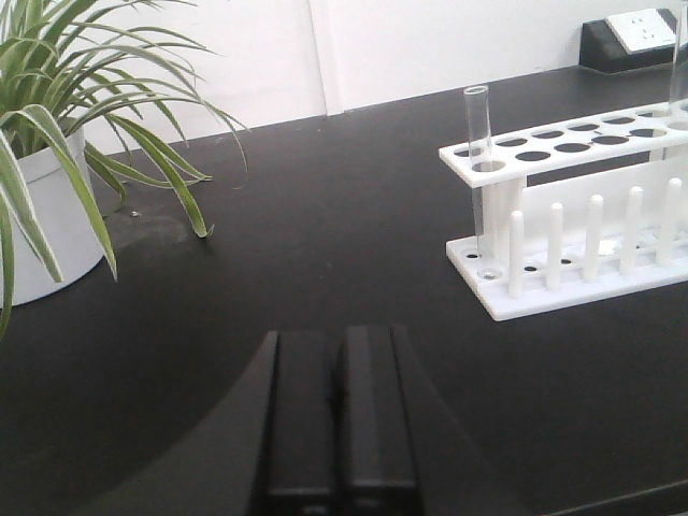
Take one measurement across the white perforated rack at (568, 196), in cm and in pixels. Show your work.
True span ~ 14.0 cm
Edges: (553, 124), (590, 300)
Span in the image = sqrt((590 - 553)**2 + (300 - 124)**2) = 180 px
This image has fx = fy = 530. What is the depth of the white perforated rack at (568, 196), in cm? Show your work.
Depth = focal length * true span / span in the image = 530 * 14.0 / 180 = 41.2 cm
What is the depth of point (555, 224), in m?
0.360
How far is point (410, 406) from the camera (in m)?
0.086
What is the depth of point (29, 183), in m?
0.438
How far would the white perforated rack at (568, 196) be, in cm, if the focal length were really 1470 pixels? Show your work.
Depth = focal length * true span / span in the image = 1470 * 14.0 / 180 = 114.3 cm
